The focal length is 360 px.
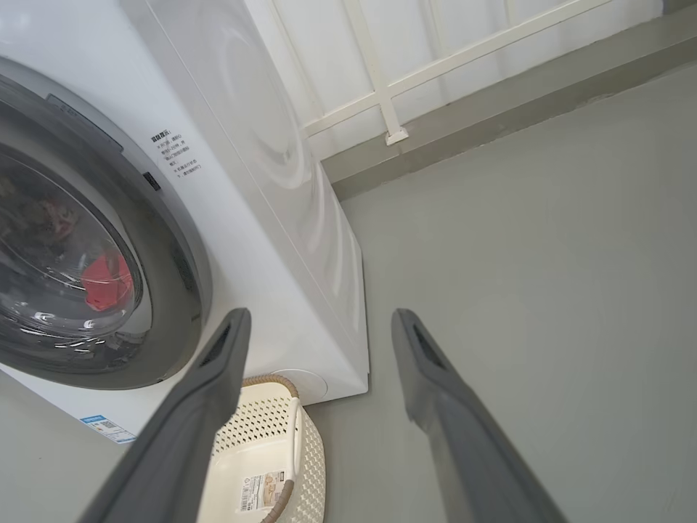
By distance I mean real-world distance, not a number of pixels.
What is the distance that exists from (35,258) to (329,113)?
0.867 m

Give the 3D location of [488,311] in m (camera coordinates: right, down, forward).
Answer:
(0.232, 0.085, 0.627)

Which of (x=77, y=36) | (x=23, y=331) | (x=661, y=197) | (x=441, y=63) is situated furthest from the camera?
(x=441, y=63)

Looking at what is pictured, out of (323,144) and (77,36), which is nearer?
(77,36)

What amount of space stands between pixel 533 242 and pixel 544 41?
30.05 inches

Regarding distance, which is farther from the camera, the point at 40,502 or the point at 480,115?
the point at 480,115

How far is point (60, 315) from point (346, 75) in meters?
0.968

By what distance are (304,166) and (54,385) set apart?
0.590m

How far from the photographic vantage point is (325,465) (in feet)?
1.739

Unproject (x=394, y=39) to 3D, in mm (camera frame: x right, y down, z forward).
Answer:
(131, -637, 1034)

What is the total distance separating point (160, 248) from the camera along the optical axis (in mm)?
342

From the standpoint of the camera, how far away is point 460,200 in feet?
2.931

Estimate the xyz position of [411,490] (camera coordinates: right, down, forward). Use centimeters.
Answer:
(8.0, 29.4, 46.4)

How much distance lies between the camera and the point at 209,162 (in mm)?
336

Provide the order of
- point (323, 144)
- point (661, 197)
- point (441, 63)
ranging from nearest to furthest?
point (661, 197), point (441, 63), point (323, 144)

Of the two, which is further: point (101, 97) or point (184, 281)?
point (184, 281)

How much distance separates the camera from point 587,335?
53.0 centimetres

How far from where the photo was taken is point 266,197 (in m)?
0.417

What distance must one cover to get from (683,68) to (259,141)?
1055mm

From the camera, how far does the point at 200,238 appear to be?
386mm

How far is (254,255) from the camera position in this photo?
15.93 inches

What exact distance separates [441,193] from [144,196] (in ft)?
2.557

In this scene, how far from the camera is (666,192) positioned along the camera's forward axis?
2.154 ft
